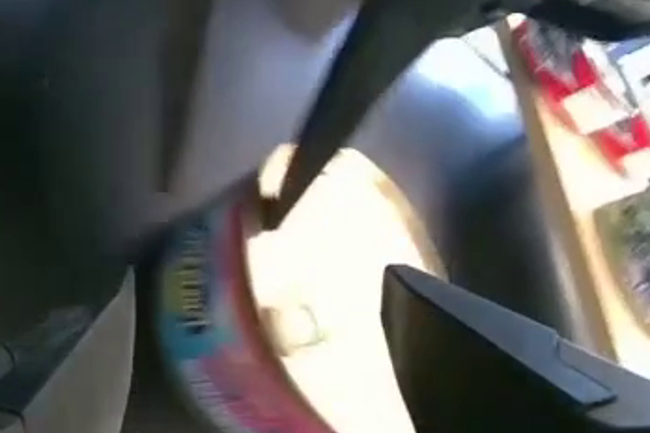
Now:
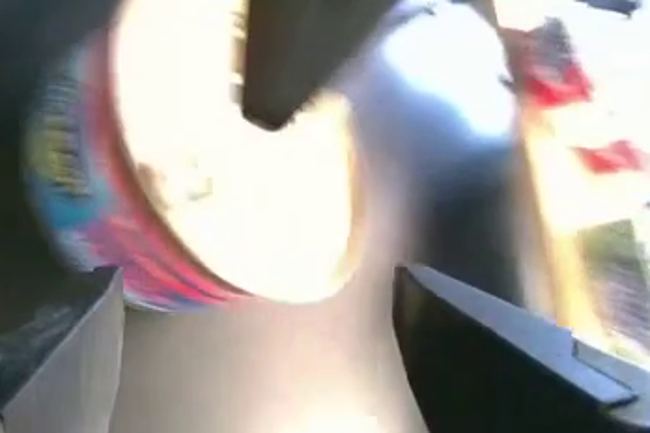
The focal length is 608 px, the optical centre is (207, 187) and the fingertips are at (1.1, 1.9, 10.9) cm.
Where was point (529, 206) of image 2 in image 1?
[552, 193]
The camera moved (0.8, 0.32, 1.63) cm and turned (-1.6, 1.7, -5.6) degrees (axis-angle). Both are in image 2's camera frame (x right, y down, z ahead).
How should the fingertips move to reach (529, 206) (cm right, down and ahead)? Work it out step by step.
Match in image 1: (552, 193)
Lens distortion: small
Corrected for the turn = (552, 193) rotated by (1.6, -1.7, 5.6) degrees = (527, 208)
Shift in x = 527 - 529 = -2 px, too small to triangulate
Estimated depth ≈ 32.0 cm
Right of the camera ≈ 17.1 cm
Down from the camera ≈ 1.0 cm
Offset = (right, down, depth) - fingertips = (17.1, 1.0, 32.0) - (1.1, 1.9, 10.9) = (16.0, -0.9, 21.1) cm
Between the fingers? no
